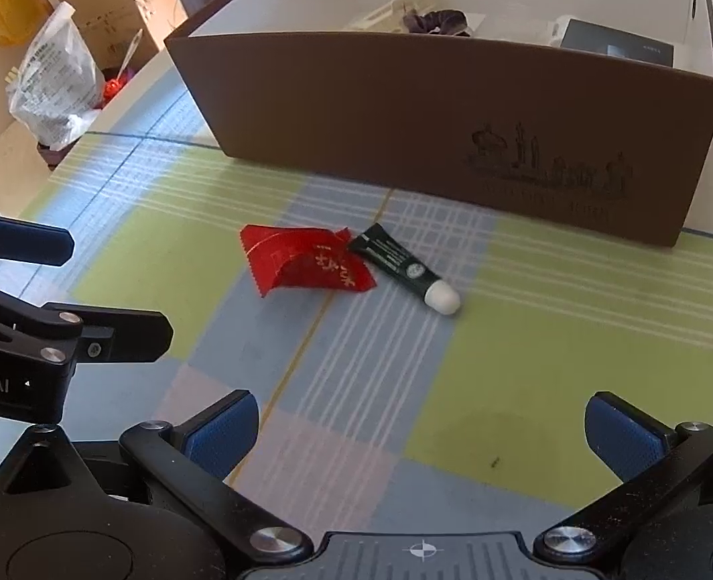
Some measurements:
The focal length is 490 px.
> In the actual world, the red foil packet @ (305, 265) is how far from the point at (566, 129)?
Close to 15.5 cm.
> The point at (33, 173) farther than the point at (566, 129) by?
91.0 cm behind.
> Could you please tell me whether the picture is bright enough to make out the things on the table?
Yes, the scene is lit well enough to see the items on the table clearly.
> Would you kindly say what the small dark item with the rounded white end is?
It is a small squeeze tube with a white cap.
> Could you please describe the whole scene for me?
A table is covered with a checked cloth in green, blue and pale pink, and a red wrapper and a small dark tube lie on it. A large open brown box stands behind them, and black gripper parts with blue pads show at the edges. A white plastic bag can be seen in the upper left.
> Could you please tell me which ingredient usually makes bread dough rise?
Yeast
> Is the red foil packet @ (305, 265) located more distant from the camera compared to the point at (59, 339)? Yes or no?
Yes.
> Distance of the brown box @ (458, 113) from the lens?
It's roughly 24.5 cm from the lens.
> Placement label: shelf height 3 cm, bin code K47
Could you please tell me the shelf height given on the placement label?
3 cm
